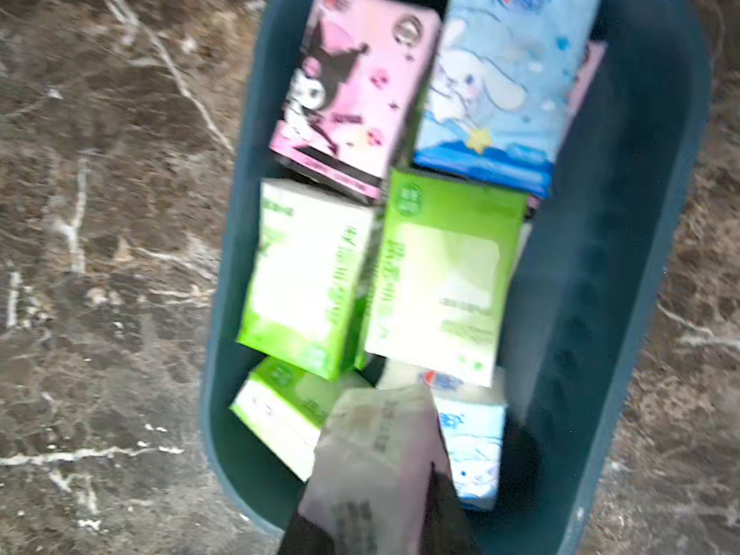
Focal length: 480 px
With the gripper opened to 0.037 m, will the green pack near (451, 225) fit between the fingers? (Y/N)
N
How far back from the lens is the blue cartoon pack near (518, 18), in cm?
I'd say 17.6 cm.
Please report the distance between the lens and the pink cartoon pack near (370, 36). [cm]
Somewhere near 18.8 cm.
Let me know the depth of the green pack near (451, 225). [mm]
Roughly 186 mm.
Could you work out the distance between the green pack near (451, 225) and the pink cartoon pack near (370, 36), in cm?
Approximately 7.5 cm.
